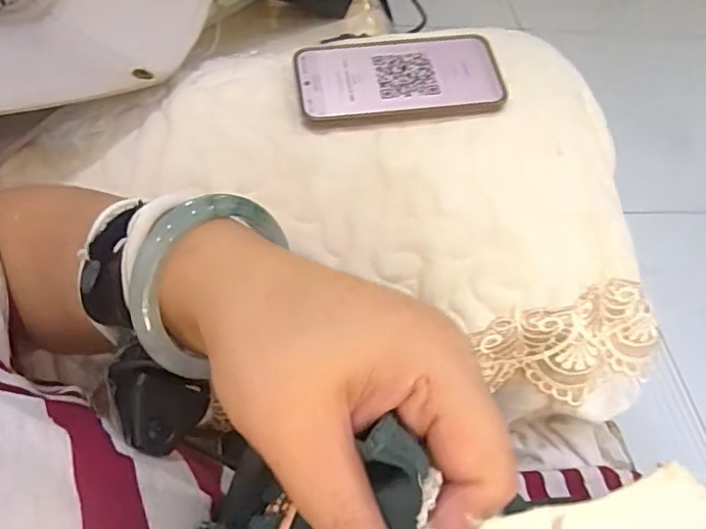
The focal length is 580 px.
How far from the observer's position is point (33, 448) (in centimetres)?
19.9

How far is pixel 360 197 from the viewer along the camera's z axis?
404mm

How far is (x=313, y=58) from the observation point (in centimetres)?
43.7

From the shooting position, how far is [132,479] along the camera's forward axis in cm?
21.3

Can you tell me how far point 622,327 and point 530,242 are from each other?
5.17 inches

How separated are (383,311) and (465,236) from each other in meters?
0.250

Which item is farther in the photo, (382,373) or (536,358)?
(536,358)

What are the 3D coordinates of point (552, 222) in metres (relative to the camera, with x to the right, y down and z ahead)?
(0.145, -0.031, 0.428)

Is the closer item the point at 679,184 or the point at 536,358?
the point at 536,358

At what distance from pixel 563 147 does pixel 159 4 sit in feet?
1.090

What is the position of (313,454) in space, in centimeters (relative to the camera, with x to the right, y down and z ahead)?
(-1.2, 5.5, 16.5)

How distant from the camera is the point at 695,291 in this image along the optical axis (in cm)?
127.1

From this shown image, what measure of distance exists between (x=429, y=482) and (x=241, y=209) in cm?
12.9

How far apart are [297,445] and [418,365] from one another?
0.042 meters

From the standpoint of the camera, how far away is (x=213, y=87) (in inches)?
16.97

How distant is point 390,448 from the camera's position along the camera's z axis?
0.166 m

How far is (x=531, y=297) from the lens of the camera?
430mm

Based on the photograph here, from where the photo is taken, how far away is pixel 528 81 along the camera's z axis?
1.475 ft

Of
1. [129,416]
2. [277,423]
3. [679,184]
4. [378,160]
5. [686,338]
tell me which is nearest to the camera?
[277,423]

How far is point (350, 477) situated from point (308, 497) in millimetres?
14

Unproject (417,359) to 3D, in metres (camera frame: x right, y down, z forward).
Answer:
(0.019, 0.028, 0.171)

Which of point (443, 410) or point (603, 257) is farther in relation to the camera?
point (603, 257)

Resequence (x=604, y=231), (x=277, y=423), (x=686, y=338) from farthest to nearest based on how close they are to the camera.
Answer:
(x=686, y=338) > (x=604, y=231) > (x=277, y=423)
